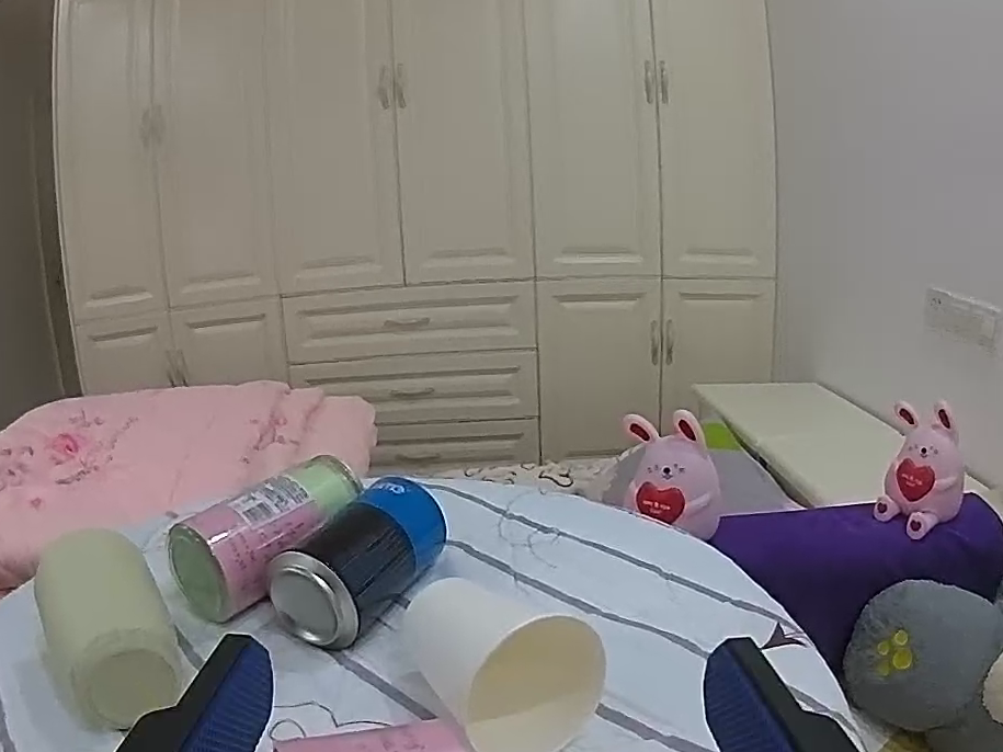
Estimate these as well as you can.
[request] If the photo is flipped horizontally, on which side of the grey plush toy would the white cup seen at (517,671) appear: right or left?
[reply] right
[request] To spot the grey plush toy near the beginning of an edge-to-edge sweep of the photo, should the sweep begin at the left or right edge?
[reply] right
[request] If a radar at the camera scanned the scene, which of the white cup or the grey plush toy would give the longer echo delay?
[reply] the grey plush toy
[request] After exchanging the positions of the grey plush toy and the white cup, would the camera see the white cup as the more distant of the two?
[reply] yes
